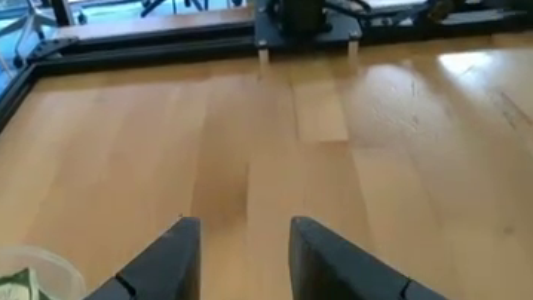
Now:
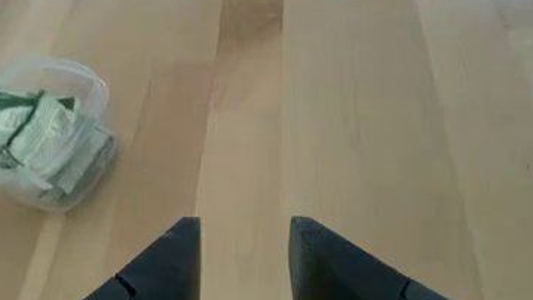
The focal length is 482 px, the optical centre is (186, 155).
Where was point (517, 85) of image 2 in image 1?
[454, 282]
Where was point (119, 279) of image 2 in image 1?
on the gripper
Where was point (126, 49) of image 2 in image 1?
[103, 229]
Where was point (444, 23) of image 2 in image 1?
[388, 219]
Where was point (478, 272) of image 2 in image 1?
out of view
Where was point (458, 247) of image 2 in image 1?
out of view
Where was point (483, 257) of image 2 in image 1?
out of view
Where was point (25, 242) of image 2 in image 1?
out of view
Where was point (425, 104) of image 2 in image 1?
out of view
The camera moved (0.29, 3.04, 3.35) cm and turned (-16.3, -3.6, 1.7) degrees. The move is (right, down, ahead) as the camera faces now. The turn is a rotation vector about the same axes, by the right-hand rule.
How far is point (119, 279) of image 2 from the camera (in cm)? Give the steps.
In image 1: it moves with the camera, so can't triangulate
Depth: about 7.4 cm
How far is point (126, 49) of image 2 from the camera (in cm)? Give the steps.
In image 1: (103, 229)
Lens distortion: small
Corrected for the turn = (103, 229) rotated by (16.3, 3.6, -1.7) degrees = (134, 93)
Shift in y = 93 - 49 = 44 px
Pixels from centre = 93 - 155 = -62 px
Depth = (focal length * move down - pixels from centre * move ahead) / shift = (482 * 3.04 - (-62) * 3.35) / 44 = (1465.28 - (-207.7)) / 44 = 1672.98 / 44 = 38.0 cm
